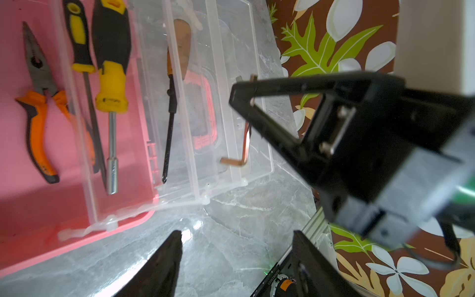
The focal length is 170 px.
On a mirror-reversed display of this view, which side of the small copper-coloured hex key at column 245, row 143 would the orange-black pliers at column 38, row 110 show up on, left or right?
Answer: right
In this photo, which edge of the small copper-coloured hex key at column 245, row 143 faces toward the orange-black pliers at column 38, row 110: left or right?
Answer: left
